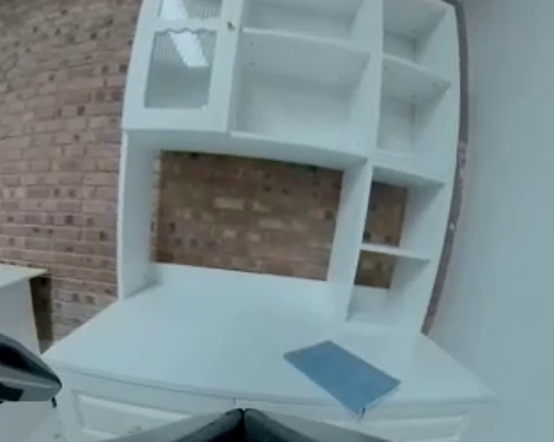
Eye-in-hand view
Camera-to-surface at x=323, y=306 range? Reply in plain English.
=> The estimated depth of the surface at x=323, y=306 from the camera is 93.3 centimetres.
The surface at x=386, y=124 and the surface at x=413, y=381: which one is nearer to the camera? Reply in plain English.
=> Of the surface at x=386, y=124 and the surface at x=413, y=381, the camera is closer to the surface at x=413, y=381.
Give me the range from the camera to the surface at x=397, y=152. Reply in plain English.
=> The range from the camera to the surface at x=397, y=152 is 103.7 centimetres.
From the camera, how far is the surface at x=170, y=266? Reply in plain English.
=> By my estimate, the surface at x=170, y=266 is 97.1 centimetres from the camera.
